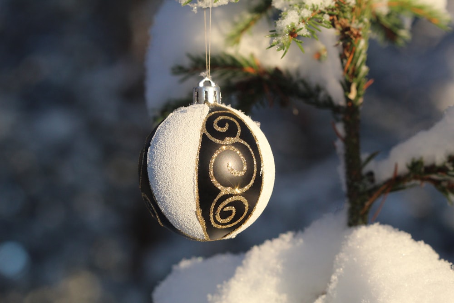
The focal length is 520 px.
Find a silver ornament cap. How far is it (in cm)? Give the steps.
Position in the image: (206, 92)
Edge pixels: (193, 94), (220, 90)
Size in pixels = √((220 − 193)² + (94 − 90)²) = 27 px
True size ≈ 1.2 cm
Distance from the camera = focal length × true size ÷ size in pixels = 520 × 1.2 ÷ 27 = 23.1 cm
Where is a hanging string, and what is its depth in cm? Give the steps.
Position in the image: (205, 42)
Edge pixels: (204, 9), (206, 76)
Size in pixels = √((206 − 204)² + (76 − 9)²) = 67 px
True size ≈ 3.1 cm
Distance from the camera = focal length × true size ÷ size in pixels = 520 × 3.1 ÷ 67 = 24.1 cm
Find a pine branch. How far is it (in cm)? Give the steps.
Position in the image: (256, 83)
Edge pixels: (175, 67), (342, 107)
Size in pixels = √((342 − 175)² + (107 − 67)²) = 172 px
True size ≈ 9.1 cm
Distance from the camera = focal length × true size ÷ size in pixels = 520 × 9.1 ÷ 172 = 27.5 cm
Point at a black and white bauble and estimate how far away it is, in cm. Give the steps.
Position in the image: (207, 169)
Edge pixels: (204, 240), (208, 79)
Size in pixels = √((208 − 204)² + (240 − 79)²) = 161 px
True size ≈ 6.6 cm
Distance from the camera = focal length × true size ÷ size in pixels = 520 × 6.6 ÷ 161 = 21.3 cm
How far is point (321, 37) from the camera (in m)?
0.266
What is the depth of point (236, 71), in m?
0.270
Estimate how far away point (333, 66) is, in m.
0.272
